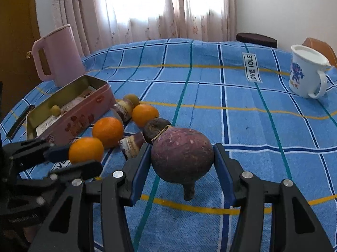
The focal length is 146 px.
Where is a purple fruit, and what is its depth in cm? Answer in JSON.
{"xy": [182, 155], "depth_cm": 9.4}
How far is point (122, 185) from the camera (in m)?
0.070
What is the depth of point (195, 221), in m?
0.103
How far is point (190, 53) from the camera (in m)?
0.368
